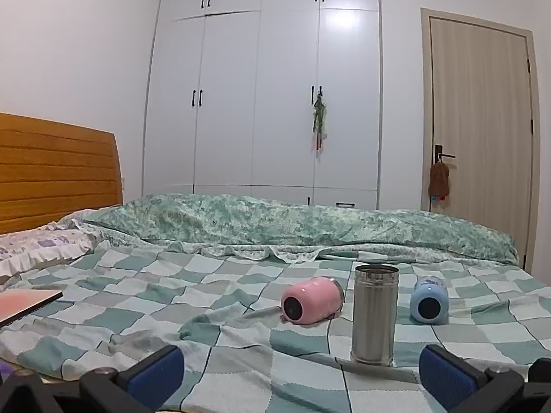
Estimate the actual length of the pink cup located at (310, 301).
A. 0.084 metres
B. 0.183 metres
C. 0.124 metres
C
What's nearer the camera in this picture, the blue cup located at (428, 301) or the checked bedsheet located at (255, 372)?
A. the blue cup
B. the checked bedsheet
B
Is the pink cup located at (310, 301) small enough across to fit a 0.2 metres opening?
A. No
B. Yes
B
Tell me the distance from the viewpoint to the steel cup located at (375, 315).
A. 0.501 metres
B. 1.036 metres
A
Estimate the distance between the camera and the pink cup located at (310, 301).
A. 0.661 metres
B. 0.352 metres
A
